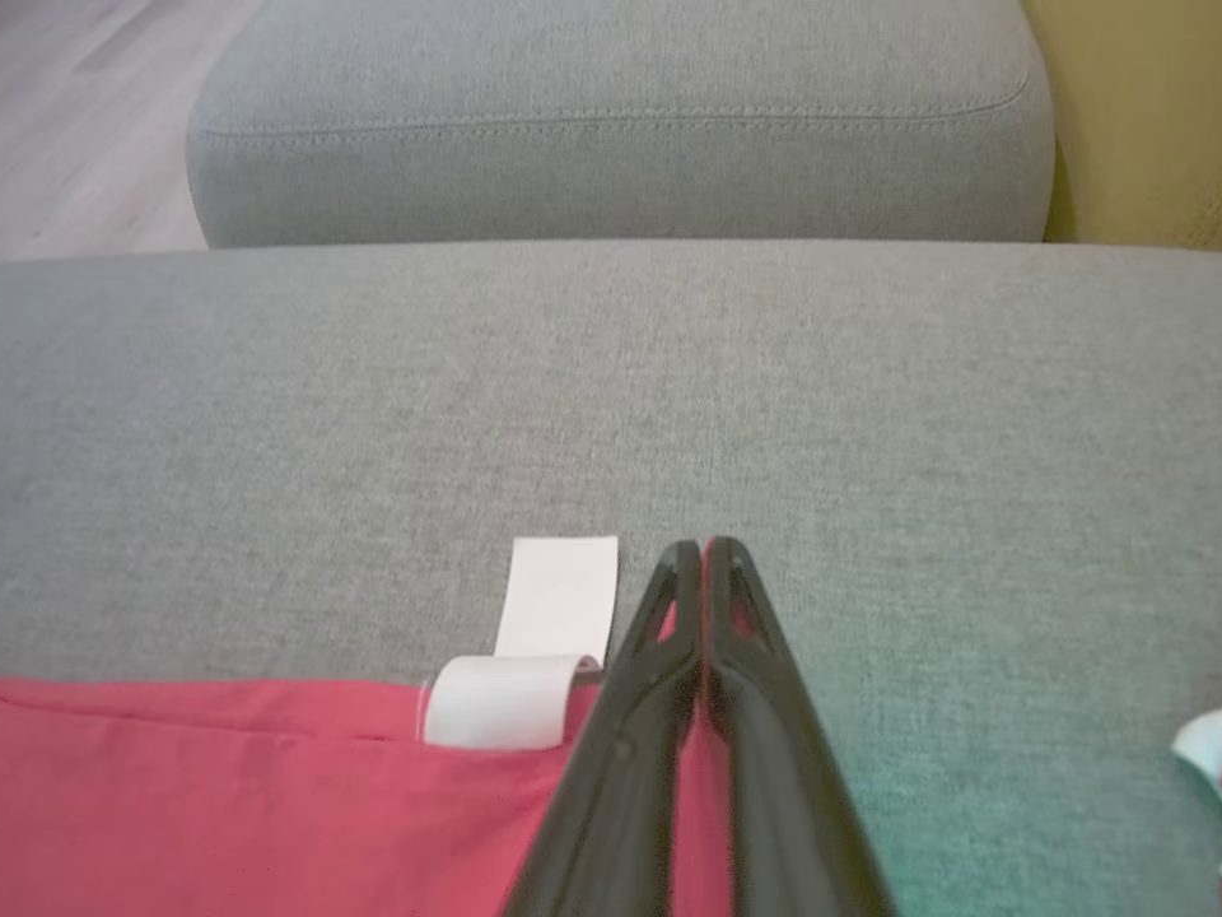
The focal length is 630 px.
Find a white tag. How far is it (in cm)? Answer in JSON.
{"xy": [555, 611], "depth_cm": 13.9}
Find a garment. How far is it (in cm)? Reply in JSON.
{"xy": [200, 791], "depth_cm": 12.0}
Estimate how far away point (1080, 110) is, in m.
0.380
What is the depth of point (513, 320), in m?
0.201
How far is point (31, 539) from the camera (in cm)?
15.8
